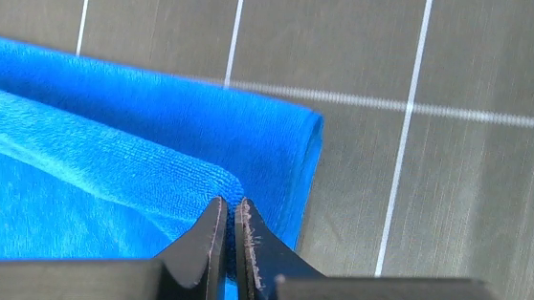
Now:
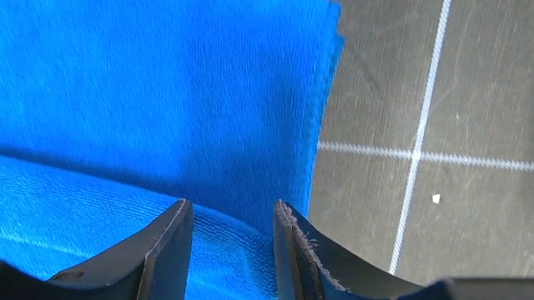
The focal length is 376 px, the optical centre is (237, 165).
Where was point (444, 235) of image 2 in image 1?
out of view
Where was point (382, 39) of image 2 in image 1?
[345, 205]
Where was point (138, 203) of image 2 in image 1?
out of view
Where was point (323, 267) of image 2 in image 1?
on the gripper
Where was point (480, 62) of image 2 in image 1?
[423, 232]
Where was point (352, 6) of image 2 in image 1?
[323, 178]
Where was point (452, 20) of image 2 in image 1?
[399, 197]
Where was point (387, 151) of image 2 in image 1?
hidden
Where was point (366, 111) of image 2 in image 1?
[331, 259]
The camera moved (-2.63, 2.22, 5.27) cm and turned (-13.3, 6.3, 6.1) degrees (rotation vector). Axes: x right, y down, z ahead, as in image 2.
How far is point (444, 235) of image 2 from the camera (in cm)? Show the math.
In image 1: out of view, so can't triangulate
Depth by eye: about 17.8 cm
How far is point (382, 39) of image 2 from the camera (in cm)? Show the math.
In image 1: (345, 205)
Lens distortion: small
With the camera's turn undone = (345, 205) rotated by (13.3, -6.3, -6.1) degrees = (301, 108)
Shift in x = 301 - 382 = -81 px
Pixels from centre = 301 - 237 = 64 px
Depth = (focal length * move right - pixels from centre * move ahead) / shift = (376 * (-2.63) - 64 * 5.27) / (-81) = (-988.88 - 337.28) / (-81) = -1326.16 / (-81) = 16.4 cm
